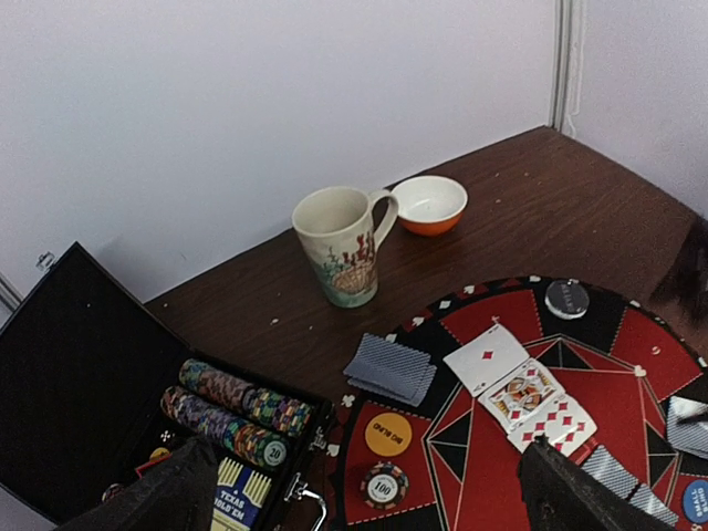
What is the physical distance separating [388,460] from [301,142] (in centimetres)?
47.0

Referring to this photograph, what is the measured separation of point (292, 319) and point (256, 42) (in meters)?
0.39

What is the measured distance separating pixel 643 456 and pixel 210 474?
41.1 centimetres

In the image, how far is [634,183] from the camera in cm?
58.9

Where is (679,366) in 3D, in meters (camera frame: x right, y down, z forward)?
(0.390, 0.112, 0.337)

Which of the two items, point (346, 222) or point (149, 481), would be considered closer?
point (149, 481)

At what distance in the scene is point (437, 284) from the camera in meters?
0.50

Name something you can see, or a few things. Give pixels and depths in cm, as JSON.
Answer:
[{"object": "small bowl", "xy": [429, 204], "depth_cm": 58.1}, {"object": "mug", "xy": [341, 243], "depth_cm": 40.0}, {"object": "labelled pack", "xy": [240, 496], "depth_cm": 31.4}]

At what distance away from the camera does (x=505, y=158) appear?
693 millimetres

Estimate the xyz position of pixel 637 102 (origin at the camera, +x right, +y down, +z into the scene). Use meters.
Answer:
(0.572, -0.364, 0.576)

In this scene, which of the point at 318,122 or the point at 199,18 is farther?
the point at 318,122

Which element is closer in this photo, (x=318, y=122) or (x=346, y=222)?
(x=346, y=222)

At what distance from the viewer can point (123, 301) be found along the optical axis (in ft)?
1.31

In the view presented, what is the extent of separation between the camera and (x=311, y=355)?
45.0cm

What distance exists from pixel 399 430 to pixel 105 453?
0.35m

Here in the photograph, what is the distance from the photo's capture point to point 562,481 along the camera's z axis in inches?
2.69

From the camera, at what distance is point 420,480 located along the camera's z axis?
32.5 cm

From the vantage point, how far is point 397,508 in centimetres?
30.9
